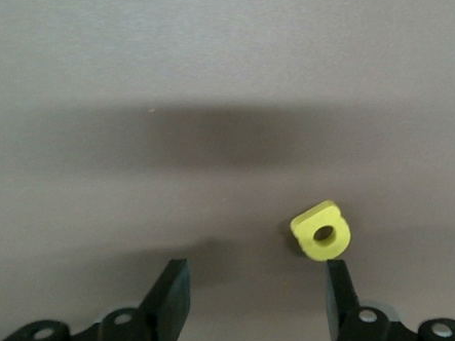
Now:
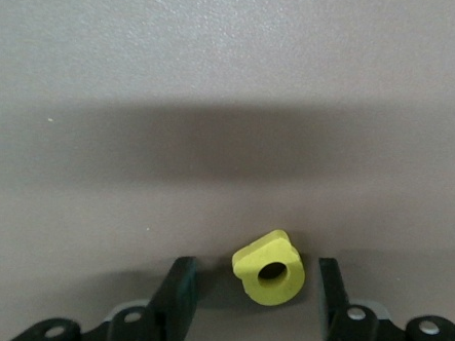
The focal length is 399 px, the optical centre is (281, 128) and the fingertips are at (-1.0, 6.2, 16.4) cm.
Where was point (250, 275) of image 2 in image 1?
[306, 236]
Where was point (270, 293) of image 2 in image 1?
[323, 250]
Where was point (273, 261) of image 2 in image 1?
[325, 225]
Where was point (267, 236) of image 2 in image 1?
[320, 205]
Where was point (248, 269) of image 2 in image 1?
[305, 231]
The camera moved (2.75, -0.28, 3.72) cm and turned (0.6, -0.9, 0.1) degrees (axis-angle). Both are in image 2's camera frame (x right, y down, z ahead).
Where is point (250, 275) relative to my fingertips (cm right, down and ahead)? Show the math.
Match in image 1: (306, 236)
Lens distortion: small
Without the rotation = (306, 236) rotated by (-0.6, 0.9, -0.1) degrees = (313, 241)
Parallax in x = 313 - 250 = 63 px
Pixels from centre = 313 - 281 = 32 px
Depth = (focal length * move right - pixels from centre * move ahead) / parallax = (399 * 2.75 - 32 * 3.72) / 63 = (1097.25 - 119.04) / 63 = 978.21 / 63 = 15.5 cm
Right of the camera = (x - centre x) * depth / focal length = (250 - 281) * 15.5 / 399 = -1.2 cm
Down from the camera = (y - centre y) * depth / focal length = (275 - 128) * 15.5 / 399 = 5.7 cm
From the fingertips = (right, down, depth) - fingertips = (-1.2, 5.7, 15.5) - (-1.0, 6.2, 16.4) = (-0.2, -0.5, -0.9) cm
Would the fingertips close on that exact spot? yes
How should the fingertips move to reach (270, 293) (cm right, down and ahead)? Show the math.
Match in image 1: (323, 250)
Lens distortion: small
Without the rotation = (323, 250) rotated by (-0.6, 0.9, -0.1) degrees = (330, 255)
Parallax in x = 330 - 270 = 60 px
Pixels from centre = 330 - 281 = 49 px
Depth = (focal length * move right - pixels from centre * move ahead) / parallax = (399 * 2.75 - 49 * 3.72) / 60 = (1097.25 - 182.28) / 60 = 914.97 / 60 = 15.2 cm
Right of the camera = (x - centre x) * depth / focal length = (270 - 281) * 15.2 / 399 = -0.4 cm
Down from the camera = (y - centre y) * depth / focal length = (293 - 128) * 15.2 / 399 = 6.3 cm
From the fingertips = (right, down, depth) - fingertips = (-0.4, 6.3, 15.2) - (-1.0, 6.2, 16.4) = (0.6, 0.1, -1.2) cm
Would the fingertips close on that exact spot? yes
